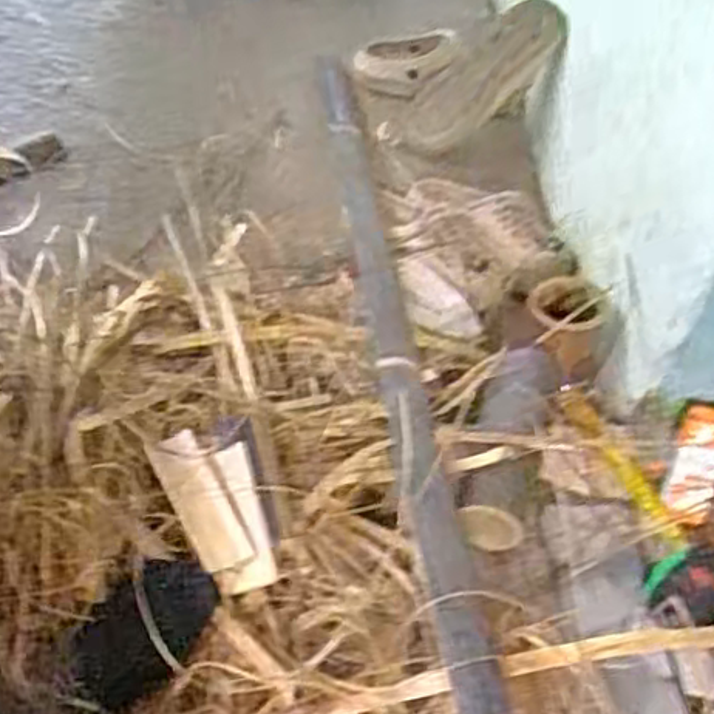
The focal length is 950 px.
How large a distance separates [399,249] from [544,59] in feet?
1.14

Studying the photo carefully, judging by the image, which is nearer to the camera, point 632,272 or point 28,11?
point 632,272

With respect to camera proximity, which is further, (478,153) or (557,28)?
(478,153)

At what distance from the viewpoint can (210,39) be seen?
165.0cm

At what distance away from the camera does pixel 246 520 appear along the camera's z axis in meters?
0.85

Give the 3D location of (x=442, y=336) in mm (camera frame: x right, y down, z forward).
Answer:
(93, -19, 1114)

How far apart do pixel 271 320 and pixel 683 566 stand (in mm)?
481

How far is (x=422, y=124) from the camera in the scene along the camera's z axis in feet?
4.75

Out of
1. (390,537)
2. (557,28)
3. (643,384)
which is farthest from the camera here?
(557,28)

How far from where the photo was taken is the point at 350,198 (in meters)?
1.35

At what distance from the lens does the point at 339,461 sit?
94.5cm

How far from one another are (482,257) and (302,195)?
300mm

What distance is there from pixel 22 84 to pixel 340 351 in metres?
0.79

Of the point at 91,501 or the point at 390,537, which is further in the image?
the point at 390,537

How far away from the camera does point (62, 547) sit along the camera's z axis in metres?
0.80

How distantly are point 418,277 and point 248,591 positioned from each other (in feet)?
1.64

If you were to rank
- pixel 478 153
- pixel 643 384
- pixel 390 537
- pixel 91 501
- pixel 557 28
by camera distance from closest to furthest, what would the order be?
pixel 91 501 → pixel 390 537 → pixel 643 384 → pixel 557 28 → pixel 478 153

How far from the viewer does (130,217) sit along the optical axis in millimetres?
1328

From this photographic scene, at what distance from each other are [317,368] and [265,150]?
0.52 m

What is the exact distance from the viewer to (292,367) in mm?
1020

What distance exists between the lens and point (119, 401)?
904mm

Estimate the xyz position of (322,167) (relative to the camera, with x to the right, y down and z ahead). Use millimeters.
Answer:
(-57, -265, 1423)

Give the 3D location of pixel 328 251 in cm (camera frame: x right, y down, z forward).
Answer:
(-4.2, -13.1, 125.7)
